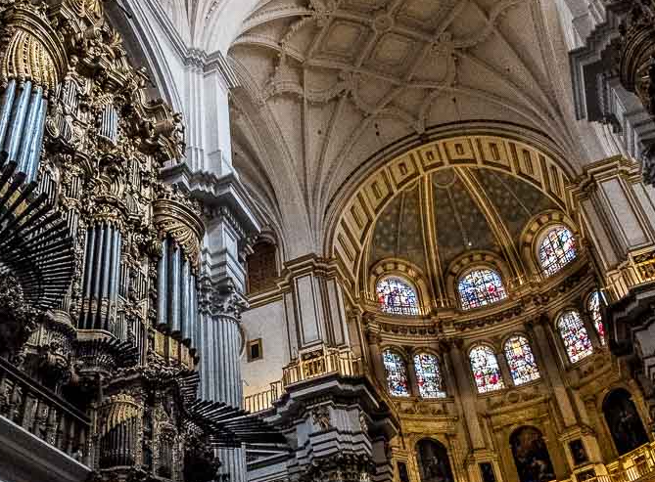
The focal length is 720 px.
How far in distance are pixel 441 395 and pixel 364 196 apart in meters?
7.84

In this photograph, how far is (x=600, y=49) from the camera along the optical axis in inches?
438

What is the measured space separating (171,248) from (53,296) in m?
3.23

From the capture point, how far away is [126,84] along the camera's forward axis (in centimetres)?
1104

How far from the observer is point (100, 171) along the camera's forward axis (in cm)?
916

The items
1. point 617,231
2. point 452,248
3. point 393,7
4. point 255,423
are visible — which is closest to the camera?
point 255,423

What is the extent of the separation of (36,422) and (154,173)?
5.52 metres

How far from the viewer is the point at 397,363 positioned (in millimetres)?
26709

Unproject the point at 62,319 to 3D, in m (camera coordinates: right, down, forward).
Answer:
(-2.58, 0.76, 6.88)

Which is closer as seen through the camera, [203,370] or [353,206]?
[203,370]

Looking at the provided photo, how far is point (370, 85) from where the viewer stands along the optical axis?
986 inches

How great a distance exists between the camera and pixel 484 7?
22.9 metres

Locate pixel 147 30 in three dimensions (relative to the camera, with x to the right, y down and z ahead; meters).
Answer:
(-3.39, -3.96, 13.55)

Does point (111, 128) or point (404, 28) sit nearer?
point (111, 128)

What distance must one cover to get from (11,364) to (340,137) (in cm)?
1973

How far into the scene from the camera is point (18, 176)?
21.3ft

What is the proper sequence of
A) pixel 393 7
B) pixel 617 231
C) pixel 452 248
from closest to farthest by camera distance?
pixel 617 231, pixel 393 7, pixel 452 248

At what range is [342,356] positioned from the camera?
771 inches

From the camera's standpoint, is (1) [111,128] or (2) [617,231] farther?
(2) [617,231]

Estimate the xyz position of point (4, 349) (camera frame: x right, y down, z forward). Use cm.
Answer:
(-277, 93, 605)

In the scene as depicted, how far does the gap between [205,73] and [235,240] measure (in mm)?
4447

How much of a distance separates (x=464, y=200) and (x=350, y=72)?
312 inches

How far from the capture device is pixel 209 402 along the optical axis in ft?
27.1
